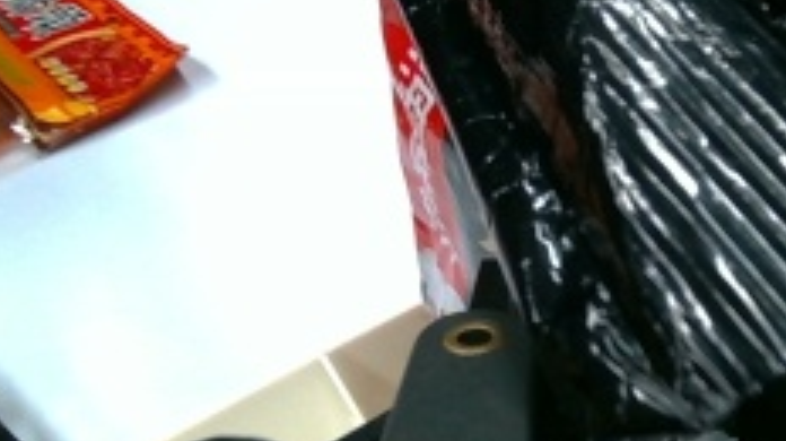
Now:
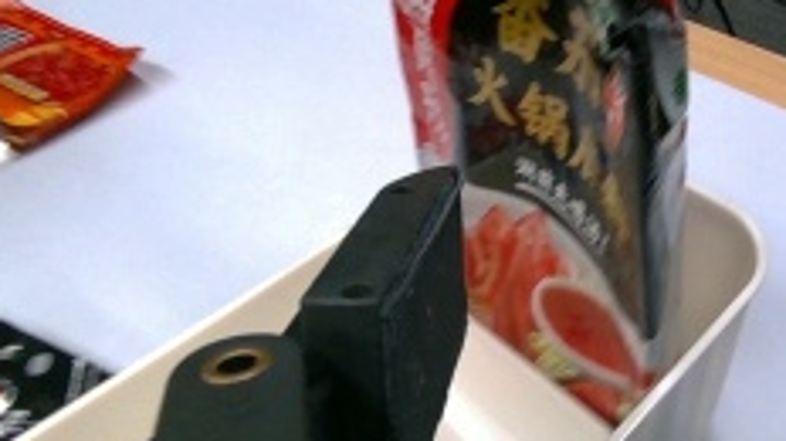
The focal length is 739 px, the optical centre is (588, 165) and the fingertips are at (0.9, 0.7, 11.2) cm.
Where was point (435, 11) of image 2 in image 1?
[429, 121]
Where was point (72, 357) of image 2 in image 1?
out of view
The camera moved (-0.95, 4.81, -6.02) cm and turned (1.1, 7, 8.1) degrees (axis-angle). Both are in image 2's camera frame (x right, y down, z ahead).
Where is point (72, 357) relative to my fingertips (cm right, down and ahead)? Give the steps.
Same point in image 1: out of view, so can't triangulate
Depth by eye ≈ 27.2 cm
Right of the camera ≈ -19.2 cm
Down from the camera ≈ 7.1 cm
From the fingertips = (right, down, depth) − fingertips = (-19.2, 7.1, 27.2) − (0.9, 0.7, 11.2) = (-20.1, 6.4, 16.0) cm
Between the fingers? no
